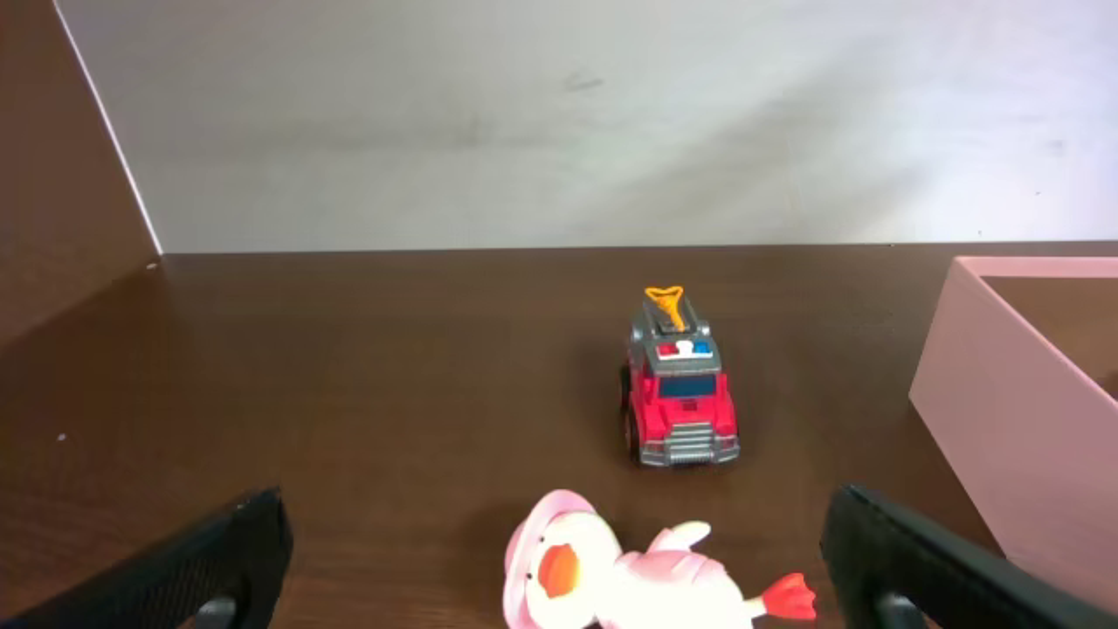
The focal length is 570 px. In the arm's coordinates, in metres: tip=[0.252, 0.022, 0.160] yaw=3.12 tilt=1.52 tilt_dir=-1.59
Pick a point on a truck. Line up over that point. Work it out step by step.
Truck: at (676, 404)
Where the gripper would land: below the image
Offset right in the image ≈ 0.061 m
Offset up in the image ≈ 0.193 m
Image right, in the arm's axes = (cos(yaw), sin(yaw)) = (cos(3.12), sin(3.12)) = (-1.000, 0.022)
Image up, in the arm's axes = (-sin(yaw), cos(yaw)) = (-0.022, -1.000)
Move = offset right * image right + offset up * image up = 0.061 * (-1.000, 0.022) + 0.193 * (-0.022, -1.000) = (-0.065, -0.192) m
Goal = tip + move = (0.252, 0.022) + (-0.065, -0.192) = (0.187, -0.170) m
Length of the move = sqrt((-0.065)^2 + (-0.192)^2) = 0.203 m
Lined up already (within 0.02 m)? 0.203 >= 0.02, so no
